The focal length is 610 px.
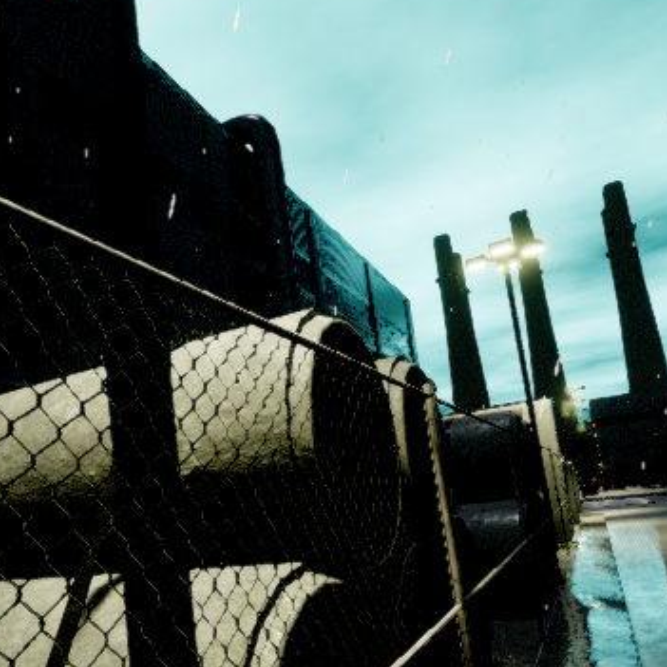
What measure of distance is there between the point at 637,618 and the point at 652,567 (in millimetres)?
5262

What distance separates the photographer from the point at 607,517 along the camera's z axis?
29150 millimetres

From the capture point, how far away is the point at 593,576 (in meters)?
14.1

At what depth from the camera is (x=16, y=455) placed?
441cm

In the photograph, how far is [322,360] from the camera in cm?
515

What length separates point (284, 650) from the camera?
2.71 metres

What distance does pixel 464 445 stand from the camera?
39.8ft

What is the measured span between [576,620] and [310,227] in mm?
20670

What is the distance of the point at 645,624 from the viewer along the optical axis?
28.2 feet

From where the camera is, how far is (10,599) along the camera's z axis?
3641 mm

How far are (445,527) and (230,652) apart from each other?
7.63 feet

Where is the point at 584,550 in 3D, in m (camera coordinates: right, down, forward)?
(7.49, 6.74, 18.87)

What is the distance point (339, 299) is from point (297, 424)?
2667 centimetres

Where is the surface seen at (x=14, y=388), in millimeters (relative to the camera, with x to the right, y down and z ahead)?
(-5954, 1045, 10571)

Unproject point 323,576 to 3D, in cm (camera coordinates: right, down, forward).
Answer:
(-6, 146, 346)

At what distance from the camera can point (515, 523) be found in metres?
10.7
